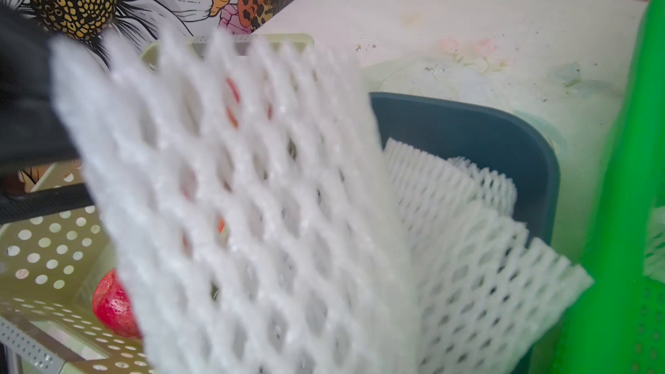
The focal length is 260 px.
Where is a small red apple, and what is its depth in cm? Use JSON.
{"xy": [113, 309], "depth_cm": 20.4}
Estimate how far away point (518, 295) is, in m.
0.108
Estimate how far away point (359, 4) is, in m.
0.389
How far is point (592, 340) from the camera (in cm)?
9.5
